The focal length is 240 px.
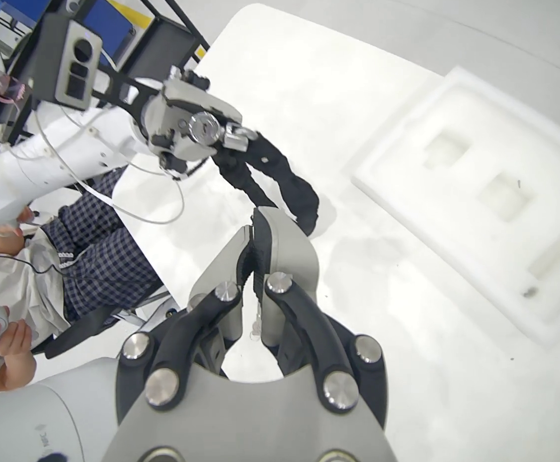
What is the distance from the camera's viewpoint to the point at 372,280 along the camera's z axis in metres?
0.361

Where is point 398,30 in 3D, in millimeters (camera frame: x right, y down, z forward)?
(515, -870, 981)

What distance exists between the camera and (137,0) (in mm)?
1755

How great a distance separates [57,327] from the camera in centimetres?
60.7

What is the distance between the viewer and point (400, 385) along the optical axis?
1.092 feet

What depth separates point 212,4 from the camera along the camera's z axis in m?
1.405

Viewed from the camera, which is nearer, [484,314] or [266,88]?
[484,314]

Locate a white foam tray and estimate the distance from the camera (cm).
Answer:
(486, 190), 30.0 cm

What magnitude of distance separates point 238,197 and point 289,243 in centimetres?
36.8

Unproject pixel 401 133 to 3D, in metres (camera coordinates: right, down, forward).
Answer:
(0.168, -0.135, 0.331)

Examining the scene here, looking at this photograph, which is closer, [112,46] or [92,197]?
[92,197]

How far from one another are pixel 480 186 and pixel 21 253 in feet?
3.389

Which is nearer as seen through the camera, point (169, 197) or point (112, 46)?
point (169, 197)

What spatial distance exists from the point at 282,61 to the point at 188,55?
0.658 m

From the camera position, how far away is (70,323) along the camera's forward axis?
62.0 cm

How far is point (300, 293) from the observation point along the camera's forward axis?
83 mm

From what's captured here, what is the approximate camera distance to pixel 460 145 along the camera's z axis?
0.313 meters

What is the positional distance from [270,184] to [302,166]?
0.064m

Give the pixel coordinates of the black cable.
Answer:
(297,193)
